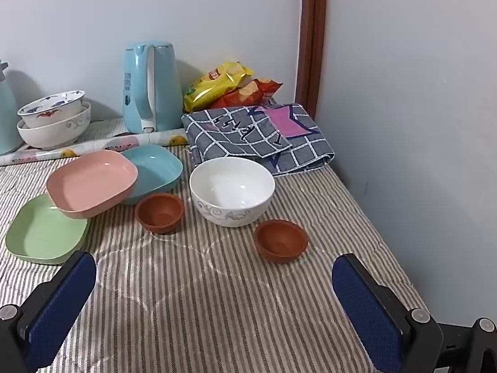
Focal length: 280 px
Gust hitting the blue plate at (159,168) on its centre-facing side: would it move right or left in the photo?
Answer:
Left
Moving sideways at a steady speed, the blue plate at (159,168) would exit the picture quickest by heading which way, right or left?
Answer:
Left
